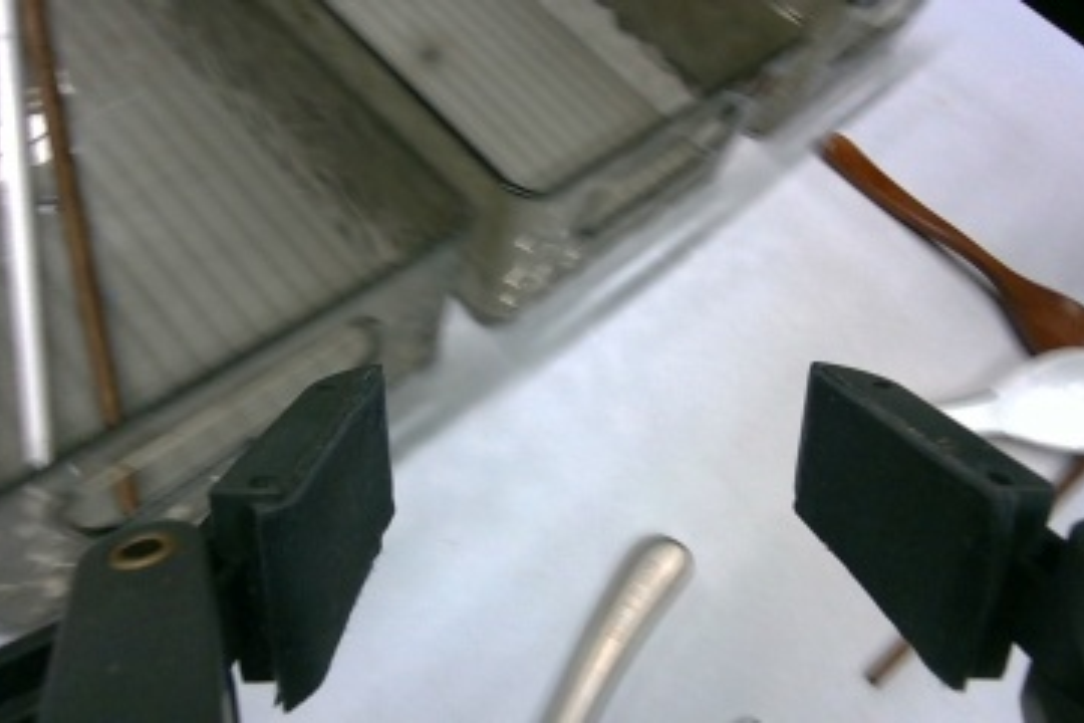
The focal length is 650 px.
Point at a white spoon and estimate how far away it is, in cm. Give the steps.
Location: (1070, 405)
Endpoints: (1046, 353), (1046, 447)
Size in the image = 447 - 353 = 94 px
Physical size ≈ 4.1 cm
Depth = focal length · physical size / size in the image = 650 · 4.1 / 94 = 28.4 cm
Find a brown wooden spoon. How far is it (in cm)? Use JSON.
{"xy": [1058, 323], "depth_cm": 29.1}
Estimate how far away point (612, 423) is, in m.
0.240
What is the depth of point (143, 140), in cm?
24.8
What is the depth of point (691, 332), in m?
0.266
